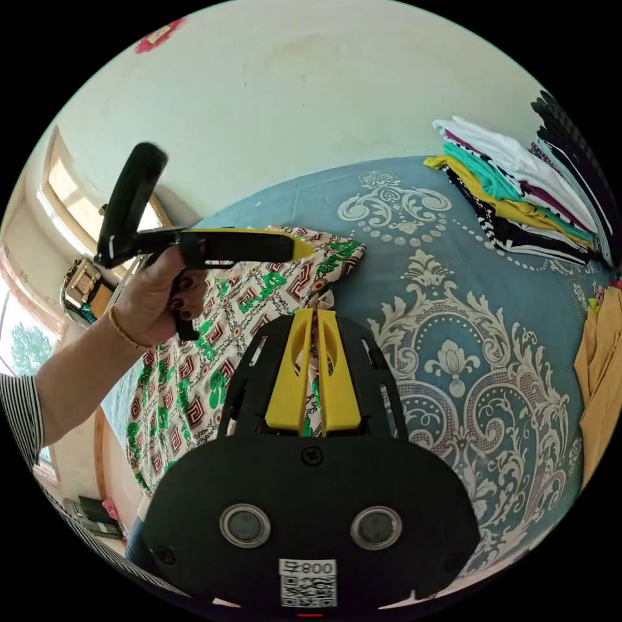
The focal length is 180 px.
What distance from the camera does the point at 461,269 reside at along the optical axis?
22.0cm

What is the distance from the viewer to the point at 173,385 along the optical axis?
306 mm

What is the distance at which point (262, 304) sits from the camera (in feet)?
1.05

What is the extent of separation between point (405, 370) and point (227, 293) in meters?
0.37

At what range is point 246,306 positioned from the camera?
335 mm

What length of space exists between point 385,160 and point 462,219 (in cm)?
44.3

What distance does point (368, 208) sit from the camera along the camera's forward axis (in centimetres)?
36.6

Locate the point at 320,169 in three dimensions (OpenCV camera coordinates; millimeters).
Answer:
(30, -592, 588)

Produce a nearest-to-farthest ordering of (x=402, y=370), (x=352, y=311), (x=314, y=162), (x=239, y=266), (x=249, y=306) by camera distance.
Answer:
(x=402, y=370) < (x=352, y=311) < (x=249, y=306) < (x=239, y=266) < (x=314, y=162)

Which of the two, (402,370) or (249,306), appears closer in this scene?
(402,370)

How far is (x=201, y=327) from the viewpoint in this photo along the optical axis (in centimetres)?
35.6

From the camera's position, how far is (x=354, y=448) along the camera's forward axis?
46 mm

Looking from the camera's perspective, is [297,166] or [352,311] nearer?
[352,311]

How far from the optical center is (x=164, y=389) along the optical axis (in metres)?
0.31

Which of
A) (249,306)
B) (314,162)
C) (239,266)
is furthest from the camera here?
(314,162)

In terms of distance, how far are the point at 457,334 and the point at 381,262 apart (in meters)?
0.16

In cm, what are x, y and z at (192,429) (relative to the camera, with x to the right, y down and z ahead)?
(-20.7, 19.2, 23.2)

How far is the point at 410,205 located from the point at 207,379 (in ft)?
1.79

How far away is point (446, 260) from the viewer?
0.780 feet

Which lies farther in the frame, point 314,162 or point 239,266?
point 314,162

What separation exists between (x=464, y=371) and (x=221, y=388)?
1.140ft

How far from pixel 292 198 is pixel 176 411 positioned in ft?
2.15

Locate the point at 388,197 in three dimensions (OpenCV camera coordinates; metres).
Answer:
(0.187, -0.294, 0.367)
